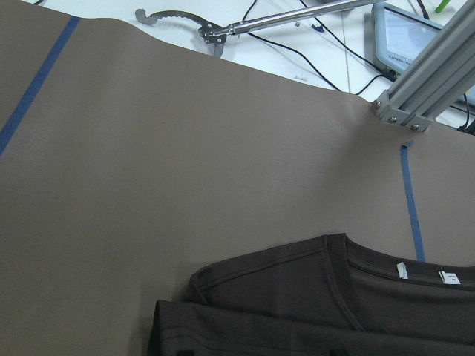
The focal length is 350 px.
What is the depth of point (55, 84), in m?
0.328
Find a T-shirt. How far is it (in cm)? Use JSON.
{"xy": [327, 281], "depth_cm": 30.3}
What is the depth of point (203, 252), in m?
0.286
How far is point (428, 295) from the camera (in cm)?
32.5
